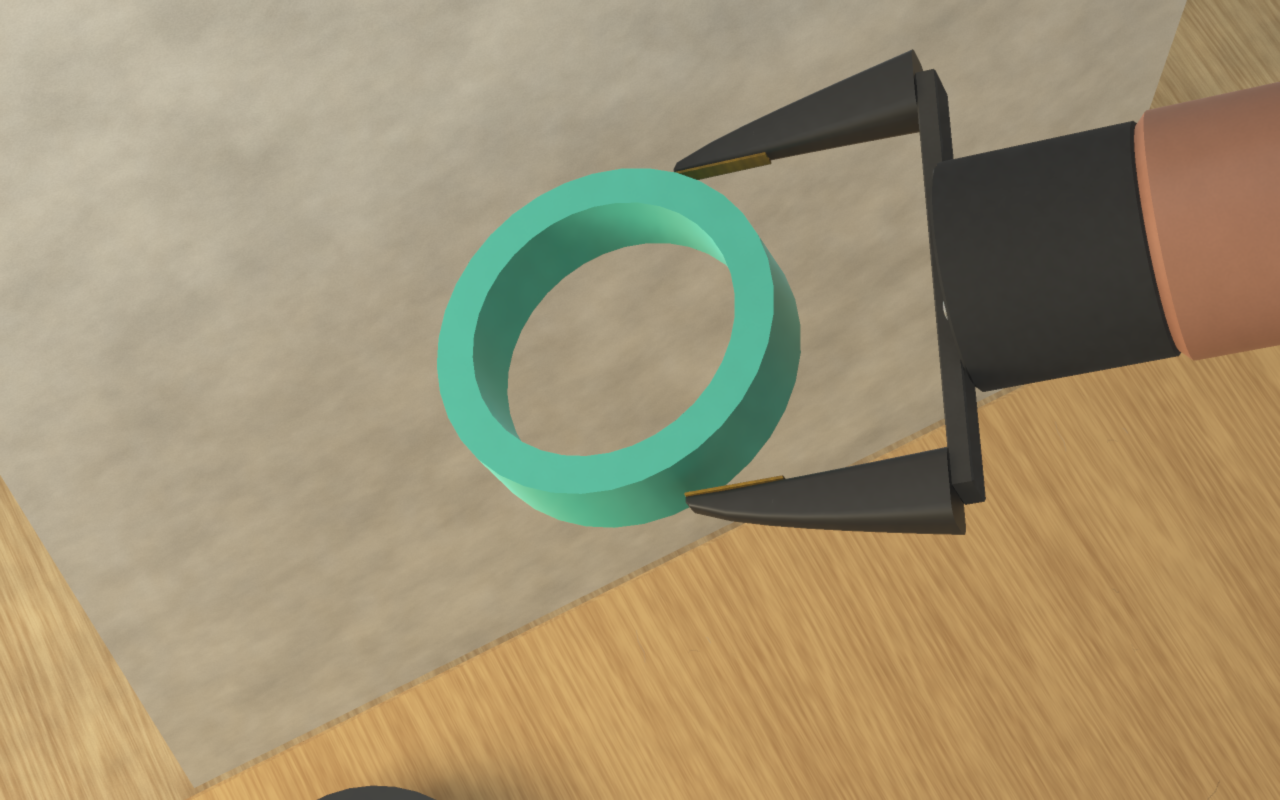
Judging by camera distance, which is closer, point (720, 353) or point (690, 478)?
point (690, 478)

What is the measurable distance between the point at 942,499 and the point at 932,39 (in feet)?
2.167

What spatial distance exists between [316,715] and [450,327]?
98.7 cm

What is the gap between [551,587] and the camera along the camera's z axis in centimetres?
164.9

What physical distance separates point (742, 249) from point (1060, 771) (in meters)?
0.375

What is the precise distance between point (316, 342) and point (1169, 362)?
0.409 metres

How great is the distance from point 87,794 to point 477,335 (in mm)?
1040

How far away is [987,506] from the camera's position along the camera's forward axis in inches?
39.77

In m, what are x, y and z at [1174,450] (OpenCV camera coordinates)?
(0.218, 0.021, 1.020)

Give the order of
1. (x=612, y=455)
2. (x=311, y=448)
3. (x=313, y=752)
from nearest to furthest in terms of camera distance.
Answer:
(x=612, y=455)
(x=313, y=752)
(x=311, y=448)

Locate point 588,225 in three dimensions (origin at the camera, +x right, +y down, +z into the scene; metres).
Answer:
(-0.014, -0.049, 0.698)

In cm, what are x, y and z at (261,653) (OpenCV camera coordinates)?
(-22.7, 15.2, 149.9)

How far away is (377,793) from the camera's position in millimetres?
938

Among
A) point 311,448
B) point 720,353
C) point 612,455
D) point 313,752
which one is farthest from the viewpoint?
point 720,353

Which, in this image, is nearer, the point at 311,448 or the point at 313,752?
the point at 313,752

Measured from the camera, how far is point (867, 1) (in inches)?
46.38

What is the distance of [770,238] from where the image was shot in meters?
1.351

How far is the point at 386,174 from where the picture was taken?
3.600ft

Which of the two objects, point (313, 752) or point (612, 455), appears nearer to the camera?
point (612, 455)

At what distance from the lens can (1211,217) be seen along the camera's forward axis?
60.2 centimetres

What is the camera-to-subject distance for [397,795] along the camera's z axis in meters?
0.937

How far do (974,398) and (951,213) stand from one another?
1.94 inches

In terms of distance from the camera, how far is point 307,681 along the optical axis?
1.577 metres
